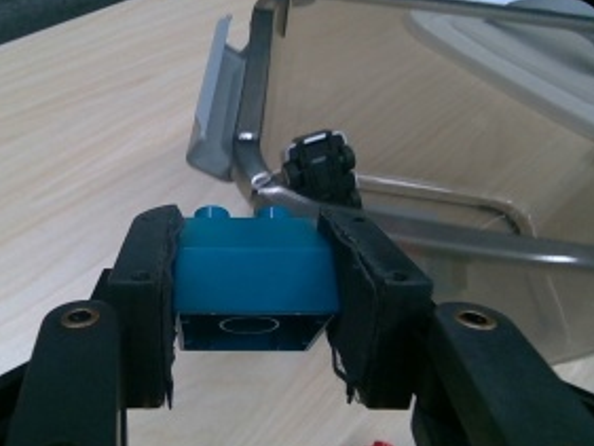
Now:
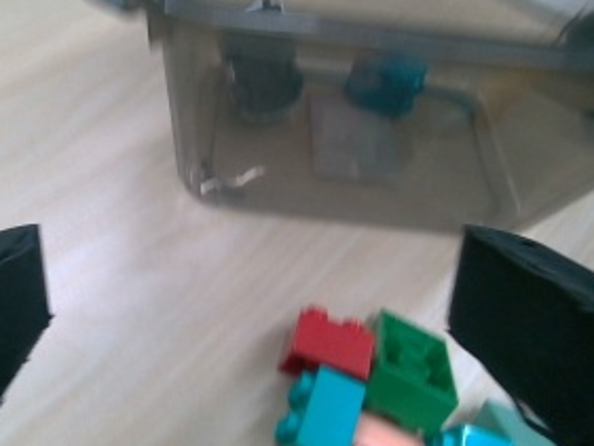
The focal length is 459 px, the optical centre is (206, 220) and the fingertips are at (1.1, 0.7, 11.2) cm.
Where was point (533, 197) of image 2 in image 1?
[580, 322]
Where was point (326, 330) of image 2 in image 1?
out of view
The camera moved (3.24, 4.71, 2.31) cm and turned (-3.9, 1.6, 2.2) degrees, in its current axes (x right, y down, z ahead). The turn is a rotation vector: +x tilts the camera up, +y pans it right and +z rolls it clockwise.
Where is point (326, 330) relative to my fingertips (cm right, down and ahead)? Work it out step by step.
Match in image 1: out of view, so can't triangulate
Estimated depth ≈ 18.6 cm
Right of the camera = (x - centre x) * depth / focal length = (326 - 206) * 18.6 / 459 = 4.9 cm
Down from the camera = (y - centre y) * depth / focal length = (330 - 220) * 18.6 / 459 = 4.5 cm
From the fingertips = (right, down, depth) - fingertips = (4.9, 4.5, 18.6) - (1.1, 0.7, 11.2) = (3.8, 3.8, 7.4) cm
Would the fingertips close on that exact spot? no
